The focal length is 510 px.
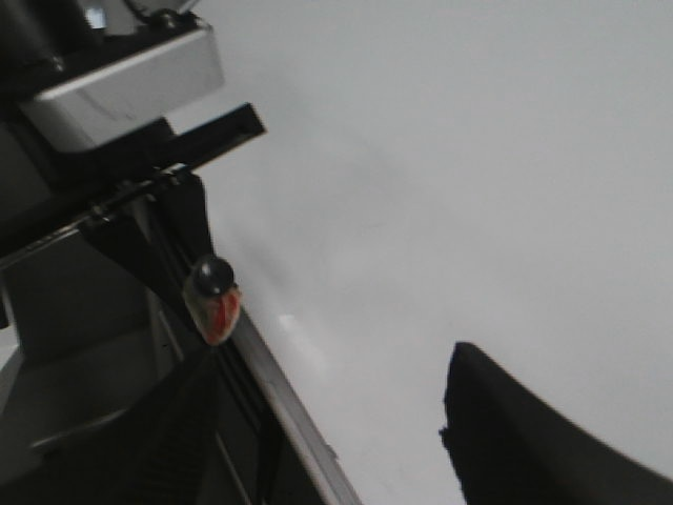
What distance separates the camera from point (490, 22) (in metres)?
0.43

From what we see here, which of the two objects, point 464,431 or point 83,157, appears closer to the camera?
point 464,431

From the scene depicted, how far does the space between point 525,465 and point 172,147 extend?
0.21 m

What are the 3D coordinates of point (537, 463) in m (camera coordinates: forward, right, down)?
(0.070, 0.027, 0.030)

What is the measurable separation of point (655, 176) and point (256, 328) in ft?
0.93

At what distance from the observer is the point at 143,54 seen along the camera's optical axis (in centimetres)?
16.6

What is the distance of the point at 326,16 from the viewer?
50.1 centimetres

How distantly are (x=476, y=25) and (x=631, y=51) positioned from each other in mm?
120

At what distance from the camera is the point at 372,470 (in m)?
0.31

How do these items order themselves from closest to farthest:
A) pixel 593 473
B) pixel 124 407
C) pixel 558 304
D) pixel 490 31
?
1. pixel 593 473
2. pixel 558 304
3. pixel 490 31
4. pixel 124 407

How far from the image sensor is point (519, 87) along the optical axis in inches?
15.32

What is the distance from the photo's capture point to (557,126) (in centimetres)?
36.3

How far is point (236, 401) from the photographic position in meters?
0.39

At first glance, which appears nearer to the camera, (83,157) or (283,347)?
(83,157)

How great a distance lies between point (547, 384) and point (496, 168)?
0.15 meters

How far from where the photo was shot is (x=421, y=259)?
0.35 m

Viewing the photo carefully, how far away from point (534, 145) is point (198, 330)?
25.7 centimetres

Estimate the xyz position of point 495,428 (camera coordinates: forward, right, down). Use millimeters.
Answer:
(86, 26, 31)

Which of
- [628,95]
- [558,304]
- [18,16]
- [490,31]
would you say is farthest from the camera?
[490,31]

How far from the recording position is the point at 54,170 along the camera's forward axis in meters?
0.22

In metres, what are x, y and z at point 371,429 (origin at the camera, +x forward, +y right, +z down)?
(0.319, 0.019, 0.116)

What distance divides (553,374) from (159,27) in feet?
0.86

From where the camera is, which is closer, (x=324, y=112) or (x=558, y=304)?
(x=558, y=304)
